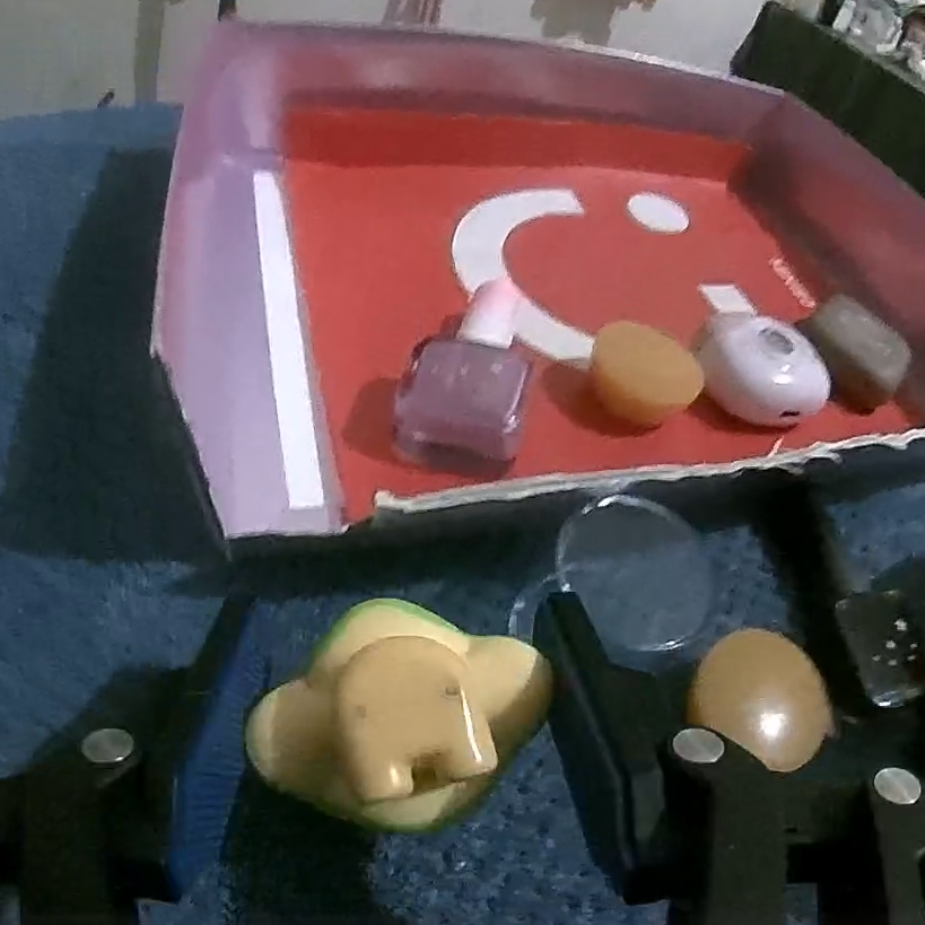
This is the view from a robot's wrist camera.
In image terms, the vertical direction the nail polish bottle located at (463, 392) must move to reach the pink-walled box located at (325, 147) is up.
Pushing the nail polish bottle located at (463, 392) to the pink-walled box located at (325, 147) moves it, in depth from the camera, farther
